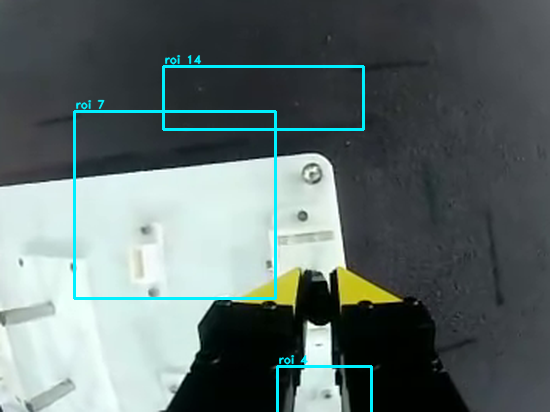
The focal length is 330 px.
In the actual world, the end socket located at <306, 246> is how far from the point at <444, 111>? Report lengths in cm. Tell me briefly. Best guess: 10.5 centimetres.
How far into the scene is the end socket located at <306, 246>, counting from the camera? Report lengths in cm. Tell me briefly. 12.9 centimetres, roughly.
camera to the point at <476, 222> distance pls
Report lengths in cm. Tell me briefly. 14.8 centimetres, roughly.
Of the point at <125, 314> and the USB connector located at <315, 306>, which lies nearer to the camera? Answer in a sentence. The USB connector located at <315, 306> is nearer the lens.
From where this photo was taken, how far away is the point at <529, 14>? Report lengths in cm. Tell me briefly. Estimated at 15.0 centimetres.
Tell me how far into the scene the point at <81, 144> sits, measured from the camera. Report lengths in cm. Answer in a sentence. That's 17.4 centimetres.
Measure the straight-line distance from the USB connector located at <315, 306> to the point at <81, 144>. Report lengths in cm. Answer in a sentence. My estimate is 16.4 centimetres.
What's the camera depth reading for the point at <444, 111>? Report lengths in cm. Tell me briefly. About 15.3 centimetres.
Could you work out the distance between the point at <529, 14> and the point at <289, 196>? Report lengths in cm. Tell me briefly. Somewhere around 21.5 centimetres.
